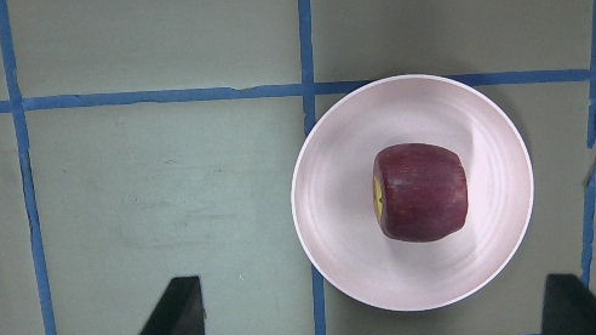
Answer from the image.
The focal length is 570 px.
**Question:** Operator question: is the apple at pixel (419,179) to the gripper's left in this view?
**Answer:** No

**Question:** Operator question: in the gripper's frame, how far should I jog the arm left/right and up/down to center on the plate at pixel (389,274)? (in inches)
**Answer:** Right by 1.3 in / down by 5.3 in

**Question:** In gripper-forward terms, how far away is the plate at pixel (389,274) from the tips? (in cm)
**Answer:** 31.1 cm

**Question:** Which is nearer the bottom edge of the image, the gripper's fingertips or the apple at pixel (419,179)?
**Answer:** The gripper's fingertips

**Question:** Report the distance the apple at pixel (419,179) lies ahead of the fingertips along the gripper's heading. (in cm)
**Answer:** 24.7 cm

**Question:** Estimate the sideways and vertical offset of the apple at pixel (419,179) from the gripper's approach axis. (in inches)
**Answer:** Right by 1.8 in / down by 1.2 in

